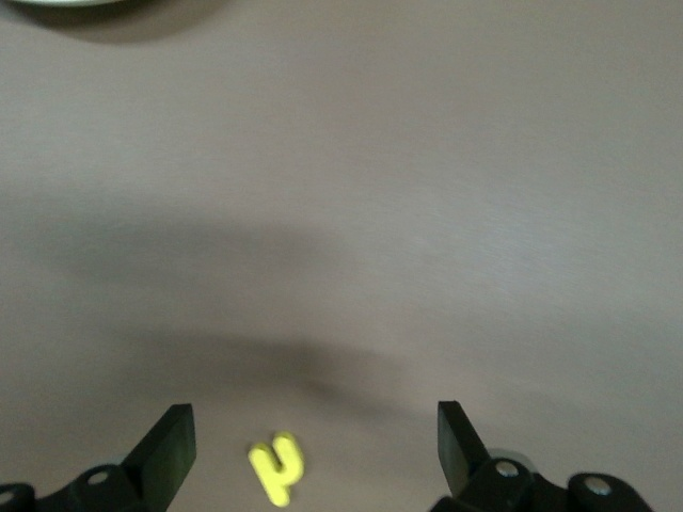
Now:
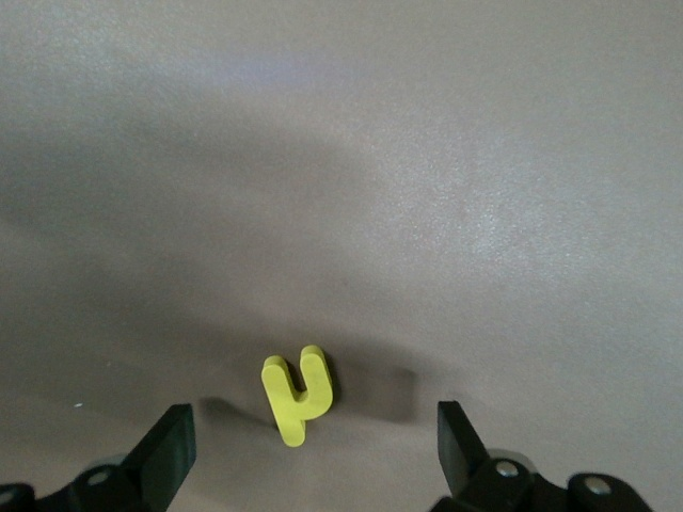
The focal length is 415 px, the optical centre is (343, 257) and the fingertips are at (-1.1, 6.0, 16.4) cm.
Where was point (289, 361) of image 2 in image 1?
[268, 444]
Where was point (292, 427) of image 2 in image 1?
[278, 491]
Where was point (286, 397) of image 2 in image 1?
[270, 470]
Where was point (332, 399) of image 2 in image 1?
[304, 467]
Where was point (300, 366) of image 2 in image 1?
[276, 447]
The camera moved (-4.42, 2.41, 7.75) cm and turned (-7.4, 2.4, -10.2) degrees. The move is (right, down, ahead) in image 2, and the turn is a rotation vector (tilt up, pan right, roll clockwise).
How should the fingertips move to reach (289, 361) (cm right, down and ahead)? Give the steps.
Match in image 1: (268, 444)
Lens distortion: small
Without the rotation = (268, 444) rotated by (7.4, -2.4, 10.2) degrees = (228, 368)
Disparity in x = 228 - 289 = -61 px
Pixels from centre = 228 - 343 = -115 px
Depth = (focal length × move right - pixels from centre × move ahead) / disparity = (415 × (-4.42) - (-115) × 7.75) / (-61) = (-1834.3 - (-891.25)) / (-61) = -943.05 / (-61) = 15.5 cm
Right of the camera = (x - centre x) × depth / focal length = (289 - 343) × 15.5 / 415 = -2.0 cm
Down from the camera = (y - centre y) × depth / focal length = (361 - 257) × 15.5 / 415 = 3.9 cm
From the fingertips = (right, down, depth) - fingertips = (-2.0, 3.9, 15.5) - (-1.1, 6.0, 16.4) = (-0.9, -2.1, -0.9) cm
Between the fingers? no
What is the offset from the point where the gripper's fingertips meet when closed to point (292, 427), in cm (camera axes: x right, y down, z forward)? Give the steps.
Match in image 1: (278, 491)
Lens distortion: small
Without the rotation = (278, 491) rotated by (7.4, -2.4, 10.2) degrees = (231, 411)
Disparity in x = 231 - 292 = -61 px
Pixels from centre = 231 - 343 = -112 px
Depth = (focal length × move right - pixels from centre × move ahead) / disparity = (415 × (-4.42) - (-112) × 7.75) / (-61) = (-1834.3 - (-868)) / (-61) = -966.3 / (-61) = 15.8 cm
Right of the camera = (x - centre x) × depth / focal length = (292 - 343) × 15.8 / 415 = -1.9 cm
Down from the camera = (y - centre y) × depth / focal length = (427 - 257) × 15.8 / 415 = 6.5 cm
From the fingertips = (right, down, depth) - fingertips = (-1.9, 6.5, 15.8) - (-1.1, 6.0, 16.4) = (-0.8, 0.5, -0.6) cm
Between the fingers? yes
